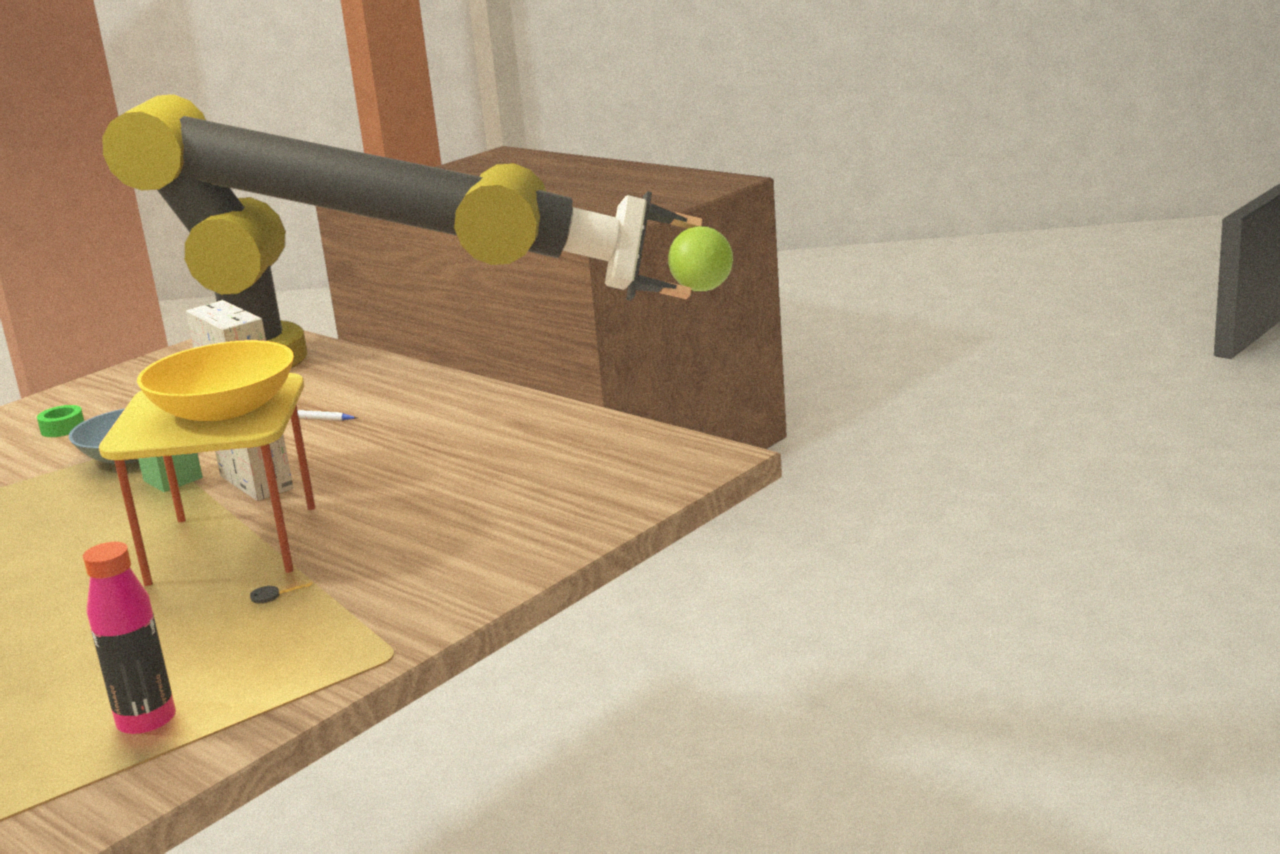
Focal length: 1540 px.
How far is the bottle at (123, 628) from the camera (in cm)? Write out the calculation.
Physical size ≈ 14.1 cm
Endpoints: (102, 543), (149, 730)
Size in pixels = sqrt((149 - 102)^2 + (730 - 543)^2) = 193 px
Depth = focal length * physical size / size in pixels = 1540 * 14.1 / 193 = 112.5 cm
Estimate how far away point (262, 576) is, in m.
1.309
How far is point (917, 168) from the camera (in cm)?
461.5
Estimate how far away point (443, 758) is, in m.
2.366
